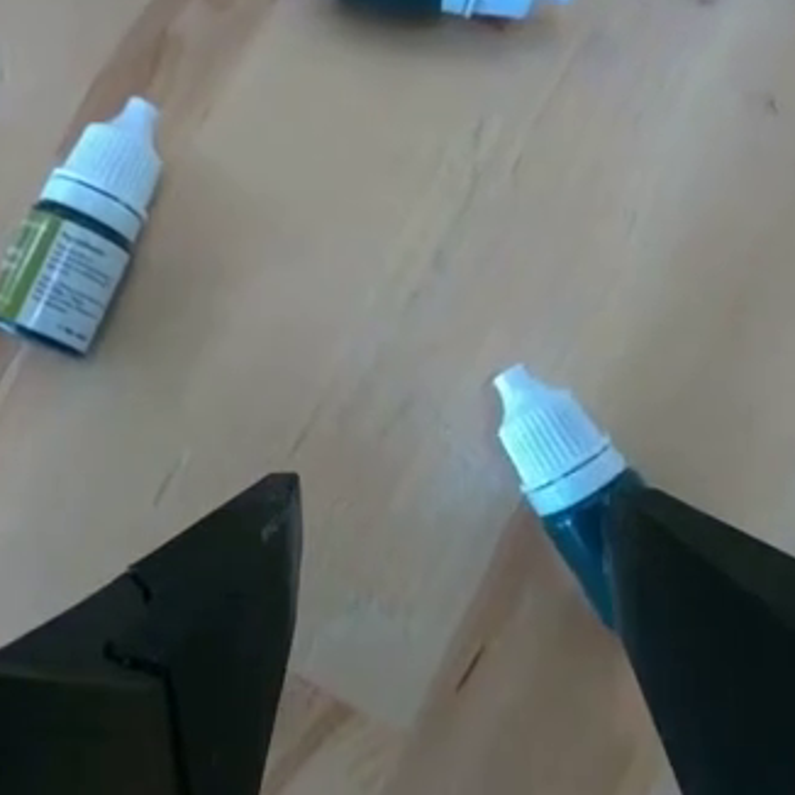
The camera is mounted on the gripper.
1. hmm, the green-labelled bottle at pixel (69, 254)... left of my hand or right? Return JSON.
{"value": "left"}
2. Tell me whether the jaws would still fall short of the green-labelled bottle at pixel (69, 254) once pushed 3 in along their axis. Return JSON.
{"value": false}
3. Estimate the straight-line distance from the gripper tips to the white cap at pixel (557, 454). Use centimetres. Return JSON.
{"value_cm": 3.1}
